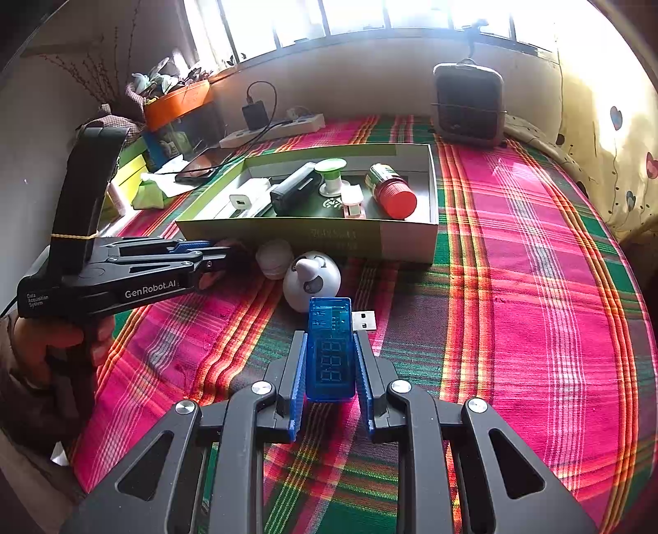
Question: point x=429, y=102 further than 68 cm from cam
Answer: no

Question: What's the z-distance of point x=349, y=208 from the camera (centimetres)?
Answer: About 20.4 cm from the camera.

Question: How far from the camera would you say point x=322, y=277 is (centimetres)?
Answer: Close to 15.4 cm.

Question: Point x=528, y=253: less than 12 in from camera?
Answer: yes

